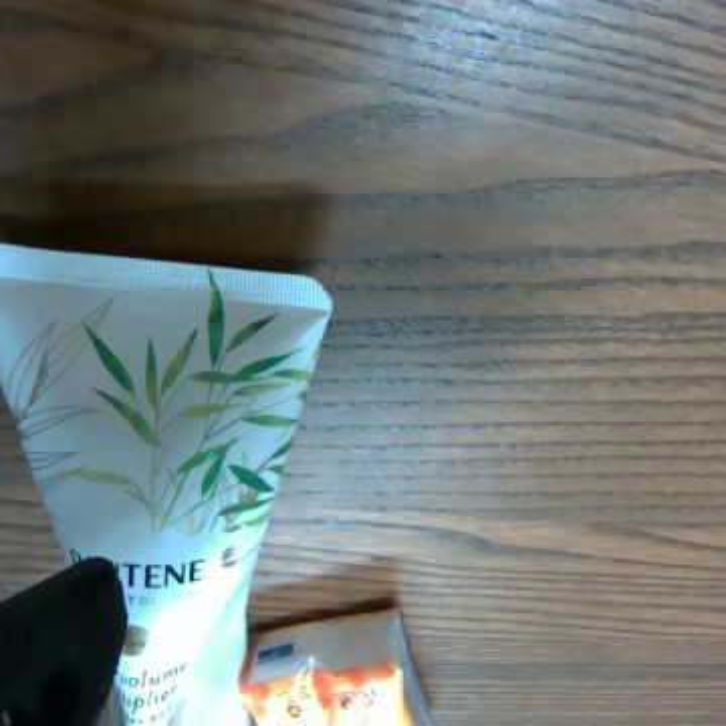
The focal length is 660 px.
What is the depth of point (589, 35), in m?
0.145
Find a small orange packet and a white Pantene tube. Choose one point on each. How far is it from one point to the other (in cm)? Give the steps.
Small orange packet: pixel (327, 676), depth: about 20.3 cm
White Pantene tube: pixel (154, 353), depth: about 14.1 cm
Gap in the image plane: about 10.3 cm
Depth gap = 20.3 - 14.1 = 6.2 cm
Total distance = sqrt(gap in the image plane^2 + depth gap^2) = sqrt(10.3^2 + 6.2^2) = 12.0 cm
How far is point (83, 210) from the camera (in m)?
0.147
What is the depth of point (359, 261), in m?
0.163
